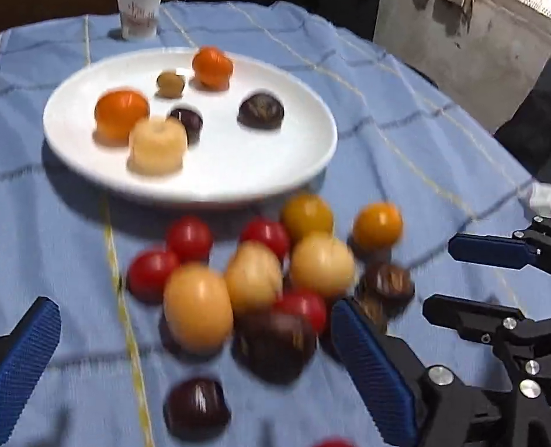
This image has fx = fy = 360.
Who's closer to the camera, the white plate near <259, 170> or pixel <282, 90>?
the white plate near <259, 170>
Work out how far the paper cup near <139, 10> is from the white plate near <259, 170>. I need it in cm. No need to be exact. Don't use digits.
thirty-four centimetres
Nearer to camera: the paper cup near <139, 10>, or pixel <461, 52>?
the paper cup near <139, 10>
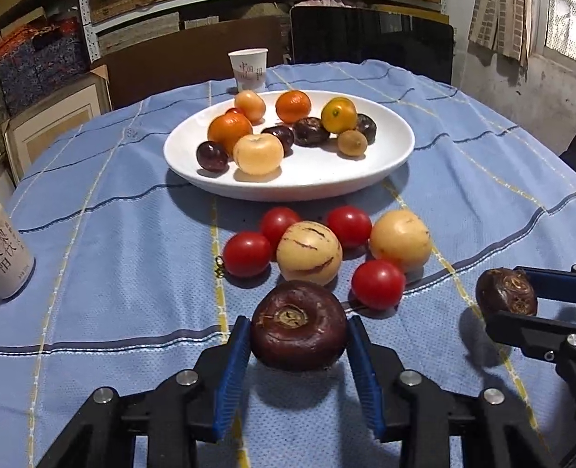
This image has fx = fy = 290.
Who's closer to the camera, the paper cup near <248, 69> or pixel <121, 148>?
pixel <121, 148>
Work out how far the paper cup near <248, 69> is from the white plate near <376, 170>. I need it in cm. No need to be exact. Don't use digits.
thirty-nine centimetres
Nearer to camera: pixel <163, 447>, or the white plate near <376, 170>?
pixel <163, 447>
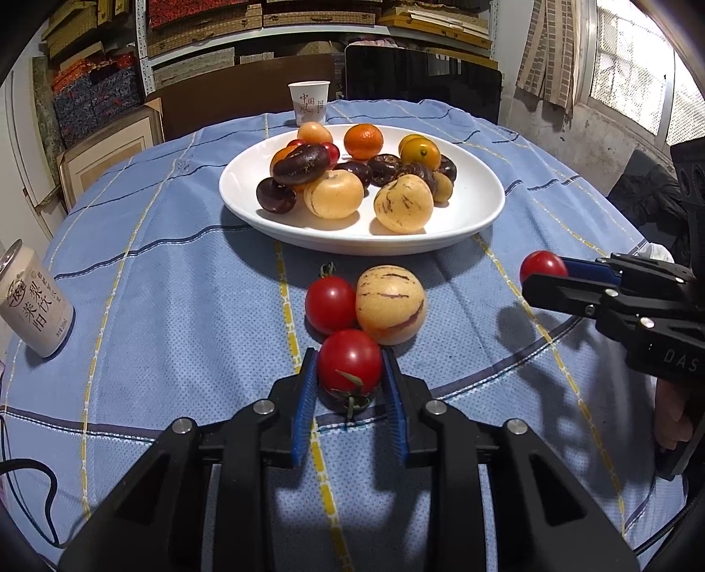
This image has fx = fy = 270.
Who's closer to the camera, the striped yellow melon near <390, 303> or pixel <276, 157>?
the striped yellow melon near <390, 303>
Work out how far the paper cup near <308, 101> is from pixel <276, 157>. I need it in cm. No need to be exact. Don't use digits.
twenty-seven centimetres
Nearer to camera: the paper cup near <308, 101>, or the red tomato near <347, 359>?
the red tomato
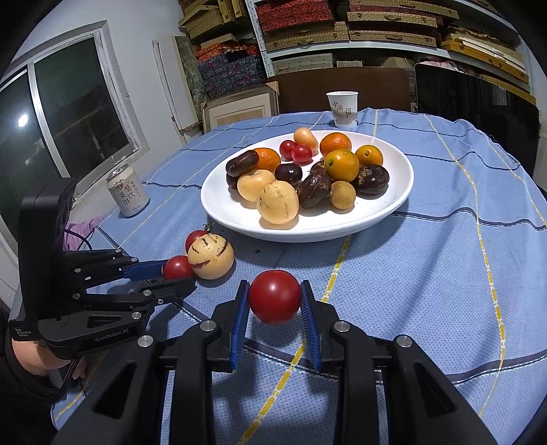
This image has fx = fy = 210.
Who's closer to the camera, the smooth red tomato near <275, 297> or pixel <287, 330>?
the smooth red tomato near <275, 297>
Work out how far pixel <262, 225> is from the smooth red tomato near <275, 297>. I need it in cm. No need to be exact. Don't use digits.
eleven centimetres
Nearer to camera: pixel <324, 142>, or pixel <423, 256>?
pixel <423, 256>
